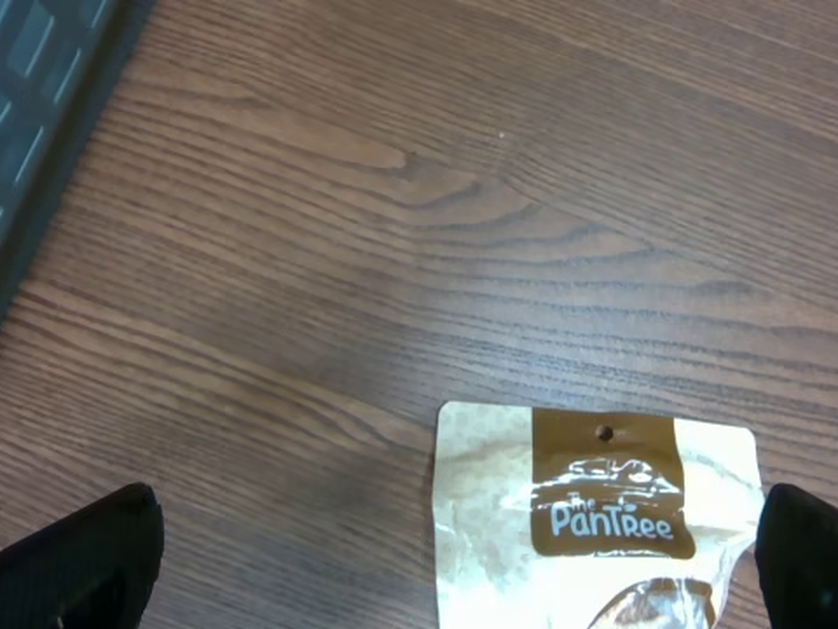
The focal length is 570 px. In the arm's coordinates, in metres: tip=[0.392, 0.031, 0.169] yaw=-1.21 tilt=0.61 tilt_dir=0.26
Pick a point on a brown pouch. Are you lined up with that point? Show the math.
Brown pouch: at (597, 505)
Where the gripper would land if it went straight down: (420, 441)
Offset right in the picture ≈ 0.077 m
Offset up in the picture ≈ -0.026 m
Picture right, in the arm's axes = (cos(yaw), sin(yaw)) = (cos(-1.21), sin(-1.21)) = (0.353, -0.936)
Picture up, in the arm's axes = (-sin(yaw), cos(yaw)) = (0.936, 0.353)
Move = offset right * picture right + offset up * picture up = 0.077 * (0.353, -0.936) + (-0.026) * (0.936, 0.353) = (0.003, -0.081) m
New position = tip + move = (0.392, 0.031) + (0.003, -0.081) = (0.395, -0.050) m
Distance to move = sqrt(0.003^2 + (-0.081)^2) = 0.081 m
Lined up (within 0.02 m)? 0.081 >= 0.02, so no
